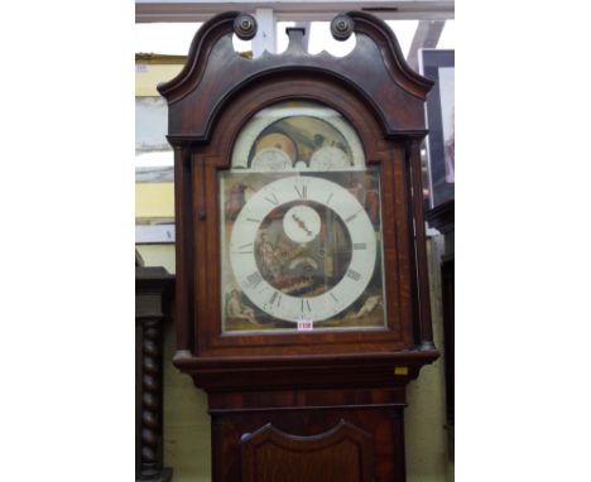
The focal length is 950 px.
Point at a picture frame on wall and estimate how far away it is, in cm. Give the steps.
Pixel: (440, 124)
Edge pixels: (438, 49), (441, 203)
Span in pixels = √((441 - 438)² + (203 - 49)²) = 154 px
Physical span ≈ 41.2 cm
Distance = focal length · physical span / span in pixels = 950 · 41.2 / 154 = 254.2 cm
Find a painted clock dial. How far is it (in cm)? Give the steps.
Pixel: (299, 226)
Edge pixels: (294, 102), (307, 322)
Span in pixels = √((307 - 294)² + (322 - 102)²) = 220 px
Physical span ≈ 45.7 cm
Distance = focal length · physical span / span in pixels = 950 · 45.7 / 220 = 197.3 cm
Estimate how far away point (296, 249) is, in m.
1.961
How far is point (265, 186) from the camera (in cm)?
197.7
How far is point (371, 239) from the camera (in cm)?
196.4
